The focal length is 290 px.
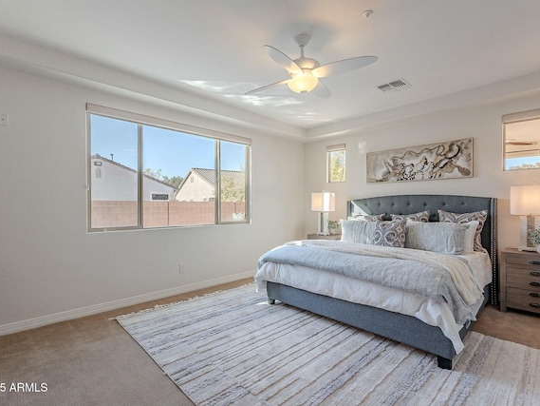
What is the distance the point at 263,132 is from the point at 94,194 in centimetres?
279

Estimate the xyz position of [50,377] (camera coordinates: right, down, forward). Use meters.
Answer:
(-1.55, 1.24, 2.14)

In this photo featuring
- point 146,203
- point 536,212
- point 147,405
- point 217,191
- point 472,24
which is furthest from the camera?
point 217,191

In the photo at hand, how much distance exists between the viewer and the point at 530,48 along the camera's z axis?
101 inches

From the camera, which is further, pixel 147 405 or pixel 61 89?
pixel 61 89

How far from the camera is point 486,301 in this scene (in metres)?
3.36

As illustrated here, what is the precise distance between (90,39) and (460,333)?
399cm

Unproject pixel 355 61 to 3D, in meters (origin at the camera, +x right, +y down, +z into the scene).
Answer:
(0.65, -1.08, 2.19)

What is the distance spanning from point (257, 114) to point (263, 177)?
1.08 metres

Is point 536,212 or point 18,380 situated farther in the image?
point 536,212

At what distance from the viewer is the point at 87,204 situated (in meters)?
3.35

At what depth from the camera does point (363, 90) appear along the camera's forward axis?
360cm

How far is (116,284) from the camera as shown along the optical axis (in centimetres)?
353

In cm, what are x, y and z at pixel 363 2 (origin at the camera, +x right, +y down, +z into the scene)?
(66, -141, 202)

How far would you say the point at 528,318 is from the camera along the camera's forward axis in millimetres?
2991

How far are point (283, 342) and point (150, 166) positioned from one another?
275 cm

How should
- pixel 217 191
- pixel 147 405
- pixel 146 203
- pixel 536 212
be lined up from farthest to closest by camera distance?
pixel 217 191
pixel 146 203
pixel 536 212
pixel 147 405

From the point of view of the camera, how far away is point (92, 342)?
8.74 feet

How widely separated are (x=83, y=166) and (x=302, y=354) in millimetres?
2974

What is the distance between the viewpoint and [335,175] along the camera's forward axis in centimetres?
540

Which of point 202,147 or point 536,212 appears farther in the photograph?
point 202,147

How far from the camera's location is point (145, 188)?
12.7ft

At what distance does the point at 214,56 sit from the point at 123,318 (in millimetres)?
2866
